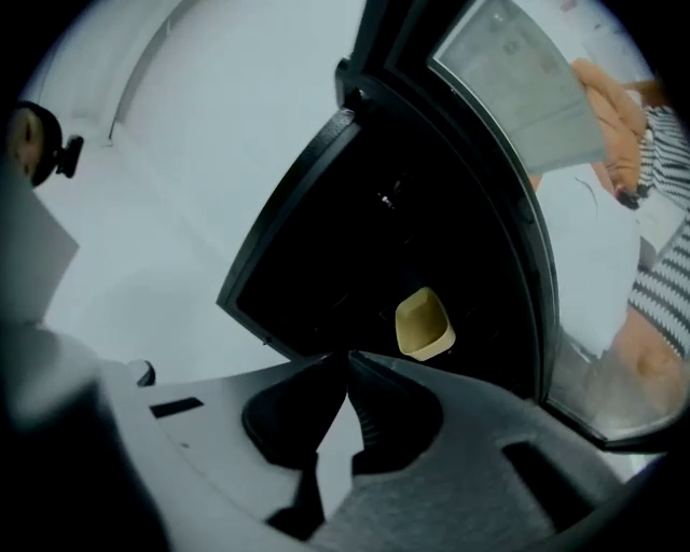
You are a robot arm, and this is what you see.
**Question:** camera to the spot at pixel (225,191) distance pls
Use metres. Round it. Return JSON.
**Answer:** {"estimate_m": 0.46}

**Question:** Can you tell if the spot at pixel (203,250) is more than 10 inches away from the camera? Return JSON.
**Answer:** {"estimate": true}

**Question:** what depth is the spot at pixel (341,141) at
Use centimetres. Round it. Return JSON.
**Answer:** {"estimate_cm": 14}

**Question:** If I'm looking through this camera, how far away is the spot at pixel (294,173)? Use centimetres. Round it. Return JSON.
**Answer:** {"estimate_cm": 15}

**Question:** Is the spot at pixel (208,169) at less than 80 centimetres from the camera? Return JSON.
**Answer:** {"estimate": true}

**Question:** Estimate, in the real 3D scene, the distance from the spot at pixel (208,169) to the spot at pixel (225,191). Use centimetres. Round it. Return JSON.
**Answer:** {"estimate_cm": 13}

